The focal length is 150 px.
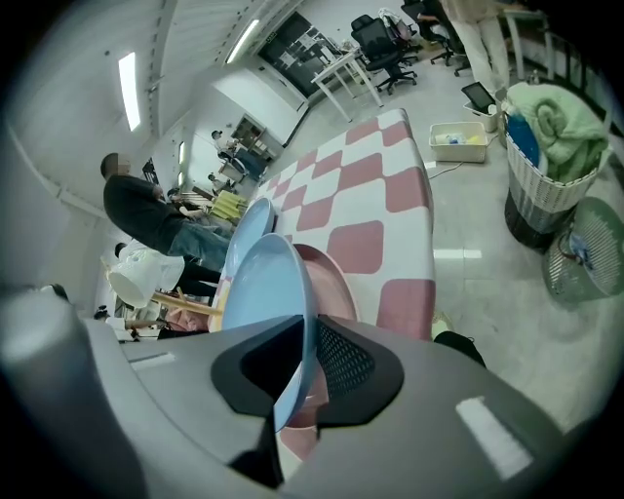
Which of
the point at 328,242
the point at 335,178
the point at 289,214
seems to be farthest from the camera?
the point at 289,214

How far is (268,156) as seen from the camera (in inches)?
140.62

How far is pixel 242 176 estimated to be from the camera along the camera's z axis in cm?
428.2

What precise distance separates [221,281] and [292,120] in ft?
15.248

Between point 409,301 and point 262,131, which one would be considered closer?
point 409,301

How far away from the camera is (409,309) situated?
116mm

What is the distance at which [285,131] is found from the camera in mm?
3249

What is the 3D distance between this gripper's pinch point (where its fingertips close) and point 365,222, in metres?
0.141

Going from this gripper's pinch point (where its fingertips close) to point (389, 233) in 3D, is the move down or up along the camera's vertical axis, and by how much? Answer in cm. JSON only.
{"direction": "up", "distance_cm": 6.6}

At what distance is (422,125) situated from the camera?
0.886 metres

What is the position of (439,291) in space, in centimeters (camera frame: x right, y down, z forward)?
(59.6, 22.4, 55.2)

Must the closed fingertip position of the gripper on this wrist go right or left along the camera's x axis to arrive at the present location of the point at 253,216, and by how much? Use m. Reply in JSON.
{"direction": "left", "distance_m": 0.199}

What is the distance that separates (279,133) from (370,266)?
4205mm

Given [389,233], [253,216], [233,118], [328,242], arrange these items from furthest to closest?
[233,118], [253,216], [328,242], [389,233]

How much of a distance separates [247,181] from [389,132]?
490.8 cm

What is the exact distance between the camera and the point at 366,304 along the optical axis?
0.487ft

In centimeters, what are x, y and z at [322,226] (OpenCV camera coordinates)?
(1.6, -3.1, 24.8)

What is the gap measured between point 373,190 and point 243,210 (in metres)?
3.157

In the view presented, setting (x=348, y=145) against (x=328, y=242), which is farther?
(x=348, y=145)

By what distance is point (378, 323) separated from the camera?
5.17 inches

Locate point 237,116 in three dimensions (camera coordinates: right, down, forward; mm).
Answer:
(-1815, -3080, 2630)

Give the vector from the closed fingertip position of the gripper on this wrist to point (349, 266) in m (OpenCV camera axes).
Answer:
(0.053, -0.025, 0.076)

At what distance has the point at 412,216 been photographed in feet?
0.472

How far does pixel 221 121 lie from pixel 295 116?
2065 millimetres

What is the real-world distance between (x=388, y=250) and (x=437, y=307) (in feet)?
2.262

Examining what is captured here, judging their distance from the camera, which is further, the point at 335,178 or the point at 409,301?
the point at 335,178

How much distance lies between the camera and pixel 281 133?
317.5 centimetres
